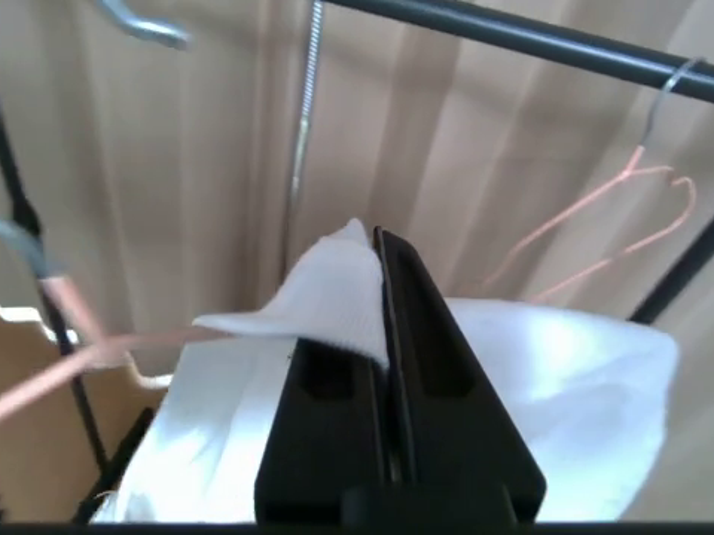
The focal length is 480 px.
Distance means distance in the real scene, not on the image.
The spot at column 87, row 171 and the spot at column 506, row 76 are 689 millimeters apart.
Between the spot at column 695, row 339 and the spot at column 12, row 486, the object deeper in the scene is the spot at column 12, row 486.
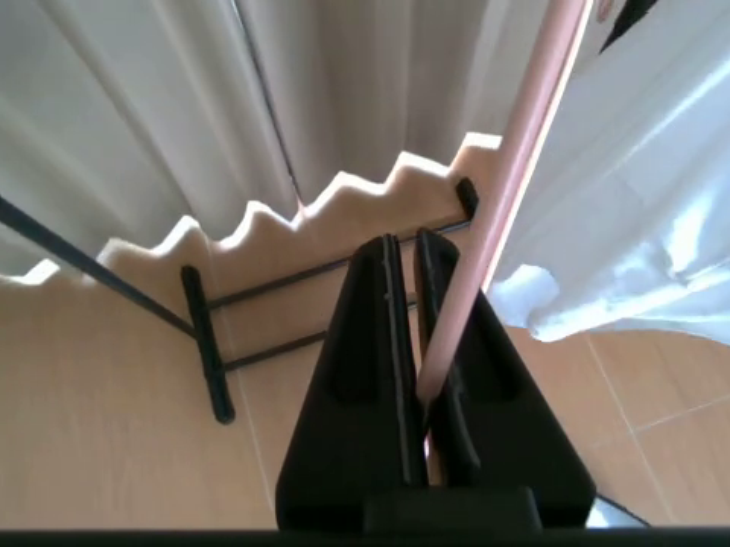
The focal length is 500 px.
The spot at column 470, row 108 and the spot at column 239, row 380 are 819 millimeters apart.
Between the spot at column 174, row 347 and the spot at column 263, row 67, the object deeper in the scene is the spot at column 174, row 347.
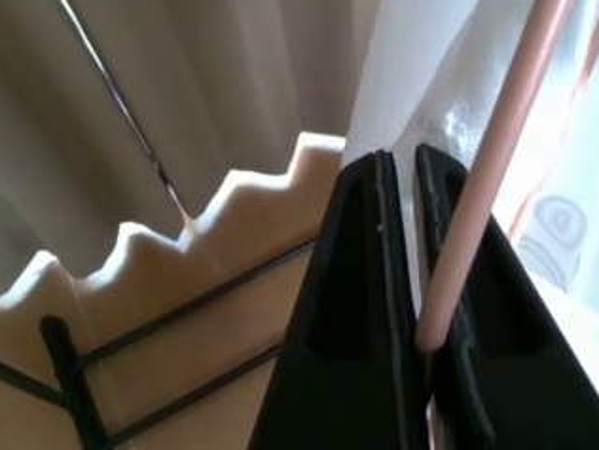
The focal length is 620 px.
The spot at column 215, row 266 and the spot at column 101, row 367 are 275 millimeters apart.
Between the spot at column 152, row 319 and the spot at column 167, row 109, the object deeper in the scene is the spot at column 152, row 319.
